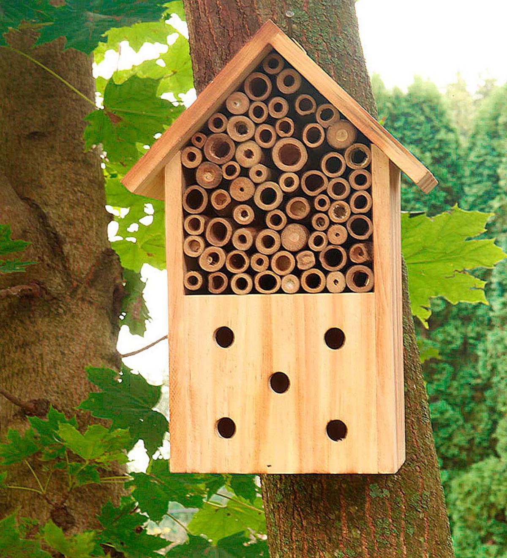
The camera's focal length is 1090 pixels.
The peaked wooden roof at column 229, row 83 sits 24.2 in from the camera.
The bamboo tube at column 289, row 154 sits 24.8 in from the camera.
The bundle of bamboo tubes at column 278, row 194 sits 24.4 in from the camera.
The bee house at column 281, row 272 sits 24.2 in from the camera.
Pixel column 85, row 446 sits 30.1 in from the camera.
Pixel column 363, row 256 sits 23.9 in from the camera.
